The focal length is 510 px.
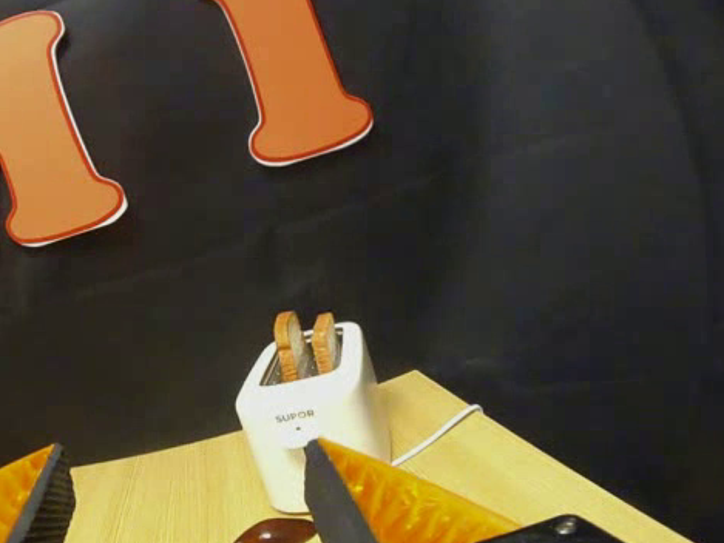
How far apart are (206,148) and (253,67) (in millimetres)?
123

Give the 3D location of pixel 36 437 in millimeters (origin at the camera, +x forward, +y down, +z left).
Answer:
(546, 281, 426)

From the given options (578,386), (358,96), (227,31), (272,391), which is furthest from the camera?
(578,386)

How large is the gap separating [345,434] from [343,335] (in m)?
0.15

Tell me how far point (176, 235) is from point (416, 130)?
32.6cm

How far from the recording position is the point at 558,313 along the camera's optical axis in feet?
2.10

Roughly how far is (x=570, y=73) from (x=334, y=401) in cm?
52.7

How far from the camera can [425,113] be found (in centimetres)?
59.5

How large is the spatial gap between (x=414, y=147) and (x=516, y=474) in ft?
1.43

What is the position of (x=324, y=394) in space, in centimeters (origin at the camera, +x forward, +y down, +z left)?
(41.9, 11.9, 2.7)

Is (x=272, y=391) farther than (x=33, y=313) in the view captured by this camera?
No

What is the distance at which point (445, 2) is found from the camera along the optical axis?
1.853 ft

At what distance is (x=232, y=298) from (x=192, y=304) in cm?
4.9

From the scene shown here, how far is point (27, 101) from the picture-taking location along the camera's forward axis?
430mm

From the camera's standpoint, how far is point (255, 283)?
1.892ft

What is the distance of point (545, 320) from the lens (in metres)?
0.65

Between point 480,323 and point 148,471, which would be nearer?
point 148,471

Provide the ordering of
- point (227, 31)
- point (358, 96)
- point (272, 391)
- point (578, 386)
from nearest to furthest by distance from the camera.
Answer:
1. point (272, 391)
2. point (227, 31)
3. point (358, 96)
4. point (578, 386)

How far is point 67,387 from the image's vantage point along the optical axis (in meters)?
0.54

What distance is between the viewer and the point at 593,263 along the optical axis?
0.61m

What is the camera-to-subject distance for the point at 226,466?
0.56 m

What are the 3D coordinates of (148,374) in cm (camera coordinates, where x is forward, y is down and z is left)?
(56.8, 15.2, 25.8)

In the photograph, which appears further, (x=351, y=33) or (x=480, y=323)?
(x=480, y=323)
